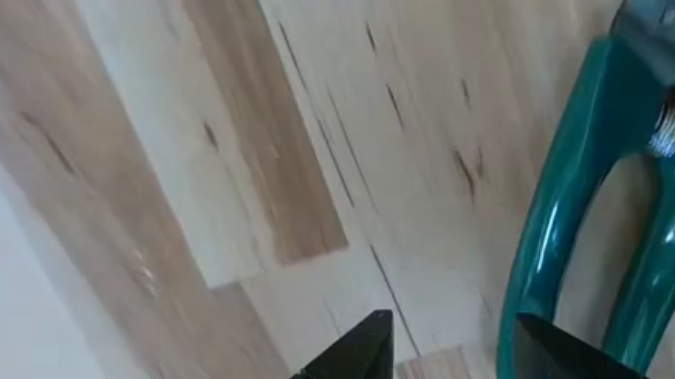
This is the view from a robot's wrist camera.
the green-handled pruner at <668, 98> side relative to gripper (left/right) ... right
the green-handled pruner at <668, 98> along-axis offset from the gripper tips ... 26 mm
wrist-cam vertical offset from the tool axis to the green-handled pruner at <668, 98> ... 50 mm up
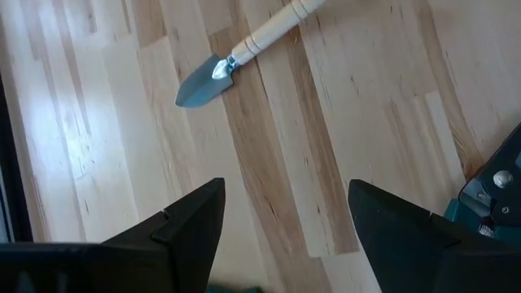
the wooden-handled trowel at <208, 80> side relative to gripper (left/right) ... left
the wooden-handled trowel at <208, 80> along-axis offset from the gripper tips ... 171 mm
wrist-cam vertical offset from the tool axis to the light wooden handle at <282, 20> ... 81 mm up
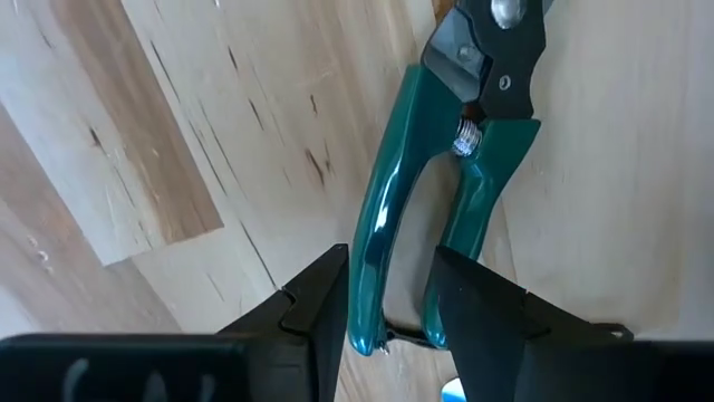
the green-handled pruner at <472, 73> side relative to gripper (left/right) ... right
the green-handled pruner at <472, 73> along-axis offset from the gripper tips ... 20 mm
wrist-cam vertical offset from the tool axis to the green-handled pruner at <472, 73> ... 55 mm up
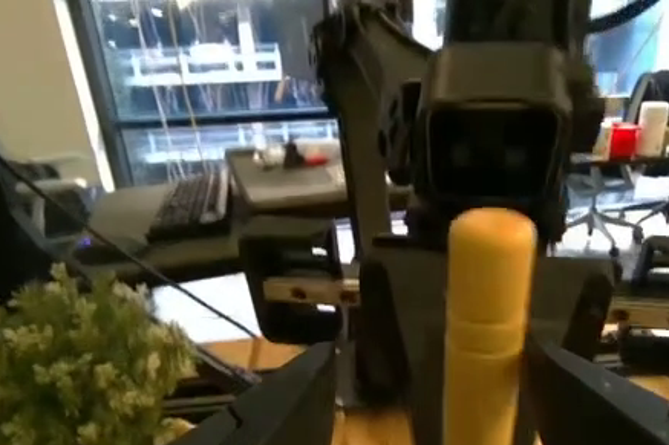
wrist-cam vertical offset from the tool axis to the wooden handle at <492, 234> ... 30 mm up
